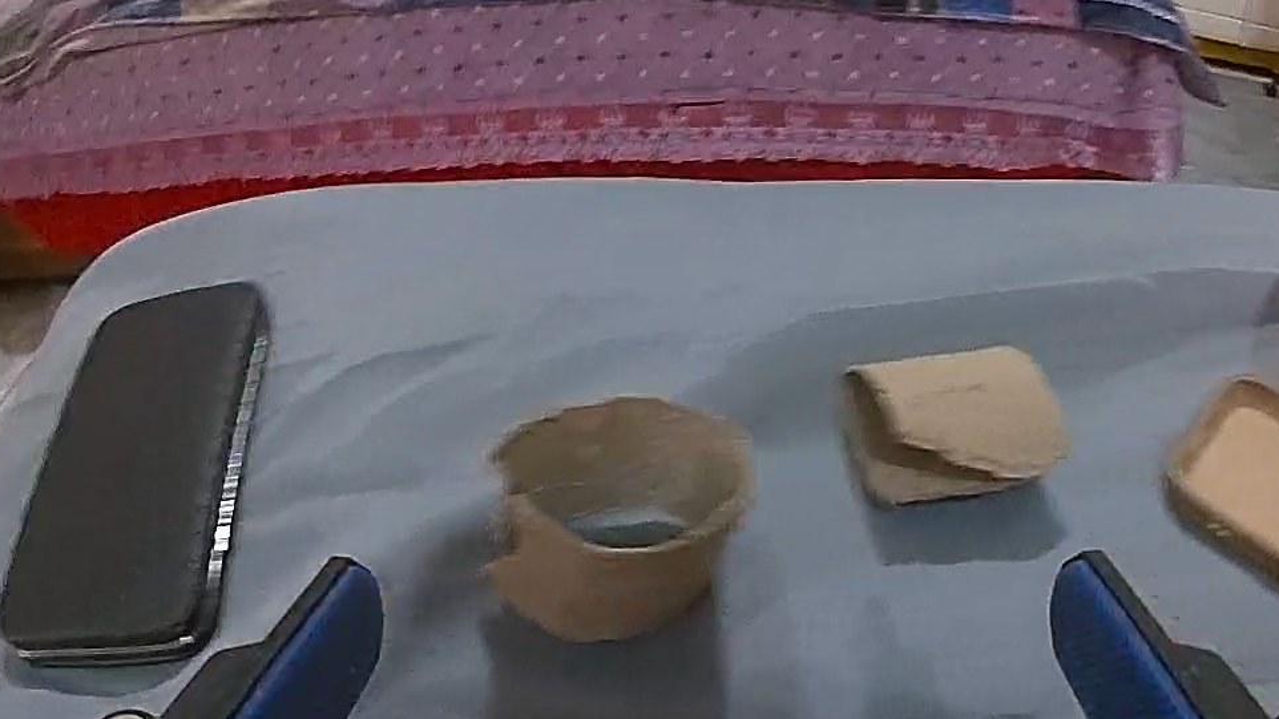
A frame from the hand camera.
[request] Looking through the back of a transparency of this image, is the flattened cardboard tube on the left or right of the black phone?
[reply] Left.
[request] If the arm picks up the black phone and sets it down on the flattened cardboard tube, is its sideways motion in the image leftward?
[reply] No.
